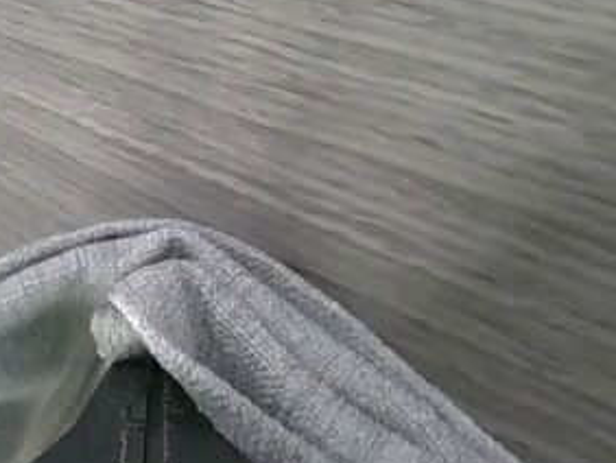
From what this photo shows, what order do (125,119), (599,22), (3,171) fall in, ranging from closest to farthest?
1. (599,22)
2. (125,119)
3. (3,171)

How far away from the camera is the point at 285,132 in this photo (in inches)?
5.37

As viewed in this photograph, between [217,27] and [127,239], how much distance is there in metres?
0.04

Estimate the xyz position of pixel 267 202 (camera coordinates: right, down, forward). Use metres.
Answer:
(-0.007, -0.005, 0.140)

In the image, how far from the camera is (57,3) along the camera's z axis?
0.539ft

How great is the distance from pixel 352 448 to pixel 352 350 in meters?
0.02

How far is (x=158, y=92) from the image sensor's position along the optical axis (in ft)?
0.50

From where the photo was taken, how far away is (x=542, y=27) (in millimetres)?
113

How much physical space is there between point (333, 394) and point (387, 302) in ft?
0.05

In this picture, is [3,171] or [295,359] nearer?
[295,359]

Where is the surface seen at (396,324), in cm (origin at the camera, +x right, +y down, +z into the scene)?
(1.3, 1.4, 12.8)

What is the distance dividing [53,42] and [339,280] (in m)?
0.08

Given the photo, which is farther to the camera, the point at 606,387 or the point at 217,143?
the point at 217,143

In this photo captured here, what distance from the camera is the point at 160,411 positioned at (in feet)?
0.38

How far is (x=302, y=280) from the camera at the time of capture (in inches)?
5.30

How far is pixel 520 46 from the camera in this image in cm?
11.5

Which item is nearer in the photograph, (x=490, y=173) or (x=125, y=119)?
(x=490, y=173)

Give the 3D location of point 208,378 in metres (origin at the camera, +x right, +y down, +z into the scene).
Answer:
(-0.014, 0.021, 0.119)

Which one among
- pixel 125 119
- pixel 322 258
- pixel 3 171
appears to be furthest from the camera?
pixel 3 171

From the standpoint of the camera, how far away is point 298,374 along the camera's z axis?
0.402 ft

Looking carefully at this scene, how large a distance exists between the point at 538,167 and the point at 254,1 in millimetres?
52

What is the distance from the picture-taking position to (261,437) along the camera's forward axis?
11.5 centimetres
